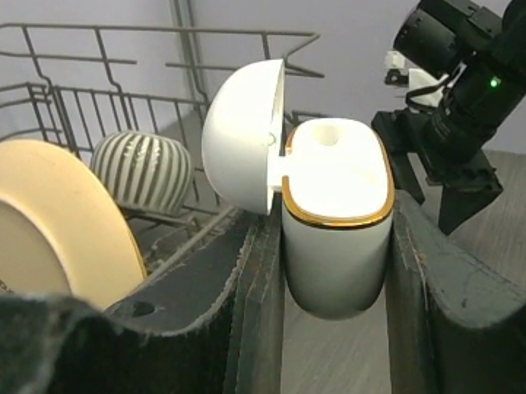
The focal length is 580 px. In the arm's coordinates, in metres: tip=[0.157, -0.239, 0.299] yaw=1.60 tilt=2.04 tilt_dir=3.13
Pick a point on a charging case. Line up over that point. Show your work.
Charging case: at (333, 178)
Going straight down, the gripper lands at: (336, 200)
Gap right in the picture ≈ 0.001 m
Gap up in the picture ≈ -0.026 m, after correcting for the viewing angle (in raw pixels, the point is above the landing spot)
Picture right, in the arm's axes = (cos(yaw), sin(yaw)) = (cos(1.60), sin(1.60)) = (-0.029, 1.000)
Picture up, in the arm's axes = (-sin(yaw), cos(yaw)) = (-1.000, -0.029)
Move = gap right × picture right + gap up × picture up = 0.001 × (-0.029, 1.000) + (-0.026) × (-1.000, -0.029) = (0.026, 0.002) m
Goal = tip + move = (0.157, -0.239) + (0.026, 0.002) = (0.183, -0.237) m
Length of the move = √(0.026² + 0.002²) = 0.026 m
Lined up before the move (within 0.02 m)? 0.026 ≥ 0.02, so no
